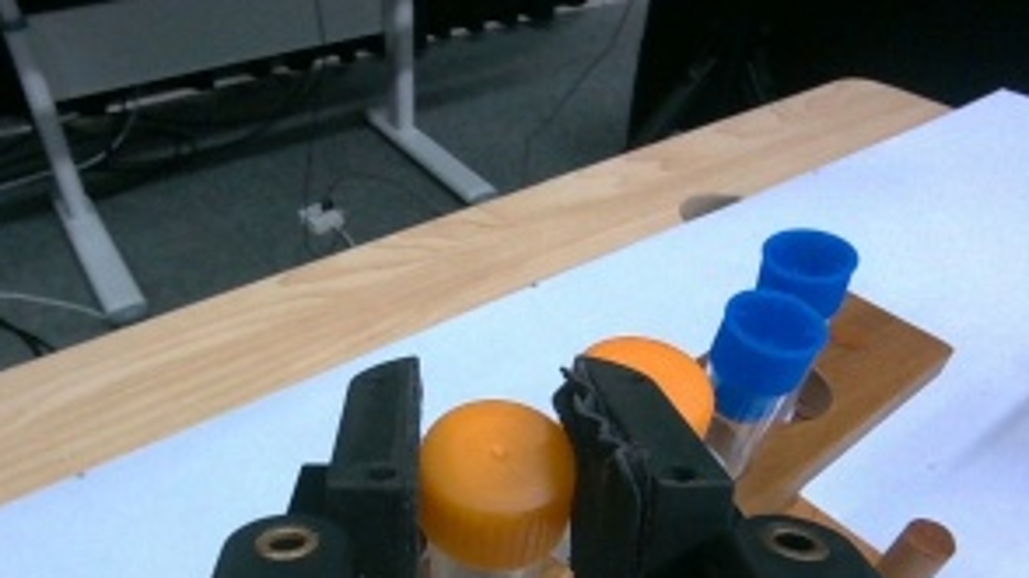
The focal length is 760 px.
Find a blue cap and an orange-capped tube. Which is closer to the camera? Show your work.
Blue cap: pixel (806, 267), depth ≈ 13.8 cm
Orange-capped tube: pixel (491, 453), depth ≈ 8.6 cm
Depths: 8.6 < 13.8
Closer: orange-capped tube
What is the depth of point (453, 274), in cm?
37.9
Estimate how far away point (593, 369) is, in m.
0.094
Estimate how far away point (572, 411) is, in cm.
9.2
